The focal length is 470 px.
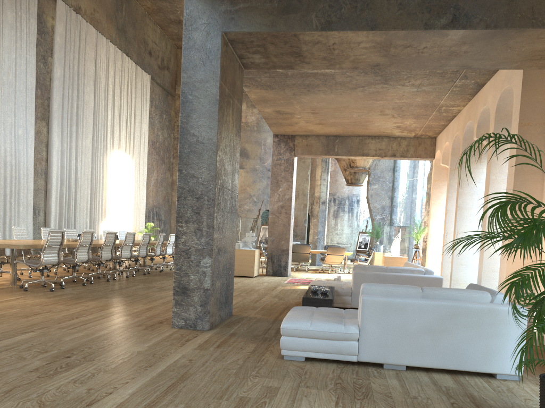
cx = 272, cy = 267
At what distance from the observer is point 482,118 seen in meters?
8.22

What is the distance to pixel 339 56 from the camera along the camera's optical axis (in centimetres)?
553

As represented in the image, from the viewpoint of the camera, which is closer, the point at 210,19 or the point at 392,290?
the point at 392,290

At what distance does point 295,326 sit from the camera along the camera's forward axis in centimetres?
412

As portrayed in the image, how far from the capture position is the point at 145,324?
17.8 feet

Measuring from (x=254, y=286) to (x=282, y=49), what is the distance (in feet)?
18.3

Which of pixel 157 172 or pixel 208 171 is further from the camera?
pixel 157 172

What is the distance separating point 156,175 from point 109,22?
7695 mm

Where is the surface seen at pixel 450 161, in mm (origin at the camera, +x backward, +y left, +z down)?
(-10267, -3908, -2317)

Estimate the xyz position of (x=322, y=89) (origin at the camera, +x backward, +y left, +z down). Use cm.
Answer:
(-863, -92, -328)

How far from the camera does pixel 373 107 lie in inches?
379

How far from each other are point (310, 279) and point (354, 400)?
9136 mm

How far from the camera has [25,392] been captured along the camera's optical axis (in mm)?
3026

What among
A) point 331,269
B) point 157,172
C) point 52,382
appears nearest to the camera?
point 52,382

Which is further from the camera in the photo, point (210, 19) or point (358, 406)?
point (210, 19)

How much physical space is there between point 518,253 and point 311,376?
4176 mm

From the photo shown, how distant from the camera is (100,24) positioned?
18583 millimetres

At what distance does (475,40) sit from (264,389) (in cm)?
423

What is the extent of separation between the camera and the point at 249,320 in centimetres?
600

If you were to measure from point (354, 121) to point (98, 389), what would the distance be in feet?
30.5

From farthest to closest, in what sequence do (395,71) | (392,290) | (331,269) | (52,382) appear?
(331,269)
(395,71)
(392,290)
(52,382)

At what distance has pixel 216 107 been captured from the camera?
5.09 m

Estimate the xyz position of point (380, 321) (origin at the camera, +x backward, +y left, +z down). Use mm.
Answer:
(-4021, -926, 465)
